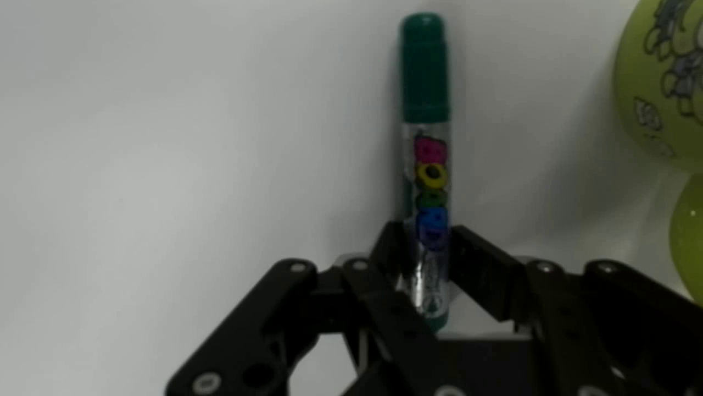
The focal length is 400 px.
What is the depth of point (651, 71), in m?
0.125
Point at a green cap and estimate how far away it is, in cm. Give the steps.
Position in the image: (423, 53)
Edge pixels: (401, 69), (447, 67)
Size in the image = sqrt((447 - 401)**2 + (69 - 67)**2) = 46 px
True size ~ 1.5 cm
Depth = focal length * true size / size in the image = 400 * 1.5 / 46 = 13.0 cm
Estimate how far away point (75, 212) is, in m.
0.172
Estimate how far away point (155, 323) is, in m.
0.191
